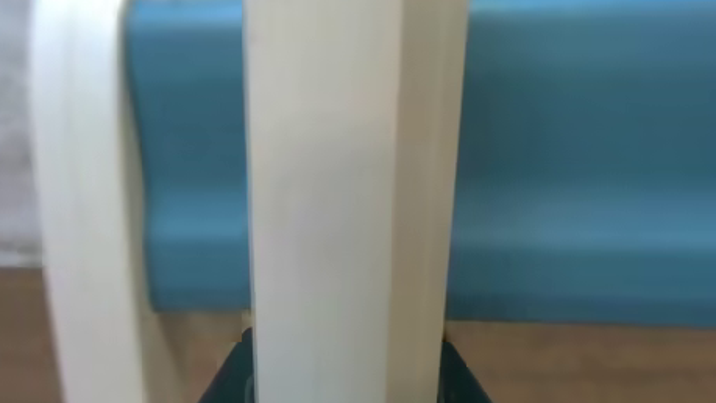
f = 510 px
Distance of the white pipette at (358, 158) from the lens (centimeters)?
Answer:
5.5 cm.
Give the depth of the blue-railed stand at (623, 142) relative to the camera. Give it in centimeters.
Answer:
7.9 cm.
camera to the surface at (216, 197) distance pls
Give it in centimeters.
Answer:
8.4 cm.
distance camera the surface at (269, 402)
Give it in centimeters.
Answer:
6.3 cm.
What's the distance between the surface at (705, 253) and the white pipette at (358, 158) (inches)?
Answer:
2.4 in.
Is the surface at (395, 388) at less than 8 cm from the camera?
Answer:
Yes.
